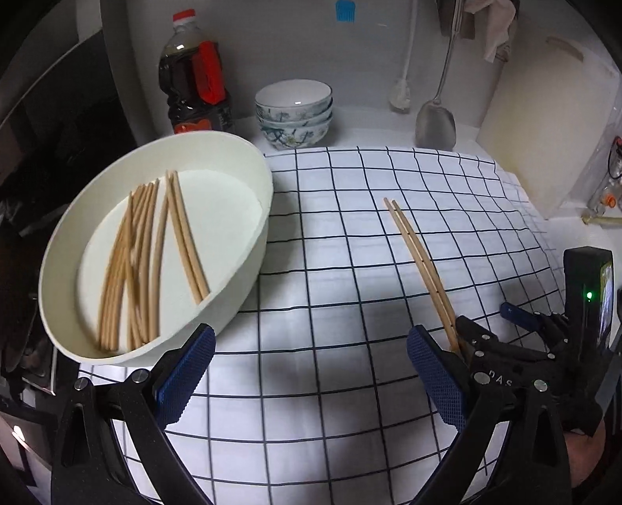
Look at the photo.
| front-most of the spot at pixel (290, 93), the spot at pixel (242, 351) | The spot at pixel (242, 351). |
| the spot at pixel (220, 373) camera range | 6.8 in. |
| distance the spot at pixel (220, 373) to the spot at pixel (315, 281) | 4.8 in. |
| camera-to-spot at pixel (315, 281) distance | 9.0 in. |
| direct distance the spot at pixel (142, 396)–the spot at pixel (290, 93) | 15.6 in. |
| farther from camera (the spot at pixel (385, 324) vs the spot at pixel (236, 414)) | The spot at pixel (385, 324). |
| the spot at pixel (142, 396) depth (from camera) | 2.0 in. |
